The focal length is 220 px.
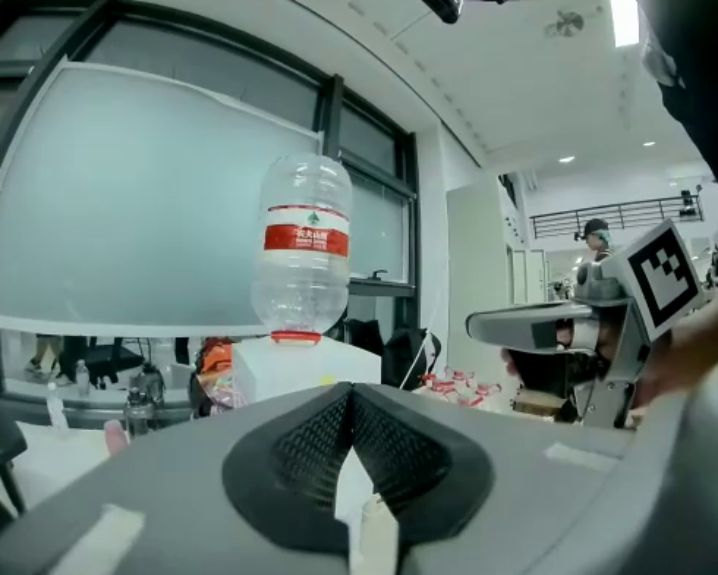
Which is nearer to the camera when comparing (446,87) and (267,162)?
(267,162)

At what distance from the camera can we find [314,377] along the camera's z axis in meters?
0.395

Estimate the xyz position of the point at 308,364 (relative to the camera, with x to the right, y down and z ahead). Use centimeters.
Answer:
(-9.2, 14.2, 38.9)

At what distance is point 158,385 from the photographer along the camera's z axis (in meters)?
0.757

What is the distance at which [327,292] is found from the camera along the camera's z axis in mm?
476

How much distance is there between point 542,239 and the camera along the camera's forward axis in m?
5.359

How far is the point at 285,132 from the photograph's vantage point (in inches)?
41.69

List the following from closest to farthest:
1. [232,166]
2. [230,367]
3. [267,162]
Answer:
[230,367] → [232,166] → [267,162]

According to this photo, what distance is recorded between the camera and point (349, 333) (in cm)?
157.9

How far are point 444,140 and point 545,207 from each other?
595.7 cm

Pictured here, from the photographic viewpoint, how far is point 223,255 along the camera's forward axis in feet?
2.914

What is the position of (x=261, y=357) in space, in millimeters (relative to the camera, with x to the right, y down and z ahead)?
(-184, 134, 390)

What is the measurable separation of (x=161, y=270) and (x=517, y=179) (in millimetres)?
7741

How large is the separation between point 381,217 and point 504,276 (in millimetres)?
937

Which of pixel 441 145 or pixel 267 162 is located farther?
pixel 441 145

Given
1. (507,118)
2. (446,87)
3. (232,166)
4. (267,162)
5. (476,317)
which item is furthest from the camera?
(507,118)

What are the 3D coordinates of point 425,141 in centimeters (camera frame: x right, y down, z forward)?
(60.8, -129.9, 172.8)

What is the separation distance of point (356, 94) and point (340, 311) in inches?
69.05

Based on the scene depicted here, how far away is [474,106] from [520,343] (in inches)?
100.58

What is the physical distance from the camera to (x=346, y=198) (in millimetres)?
508

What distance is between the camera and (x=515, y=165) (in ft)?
7.002

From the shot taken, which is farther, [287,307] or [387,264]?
[387,264]

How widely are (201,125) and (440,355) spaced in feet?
6.426
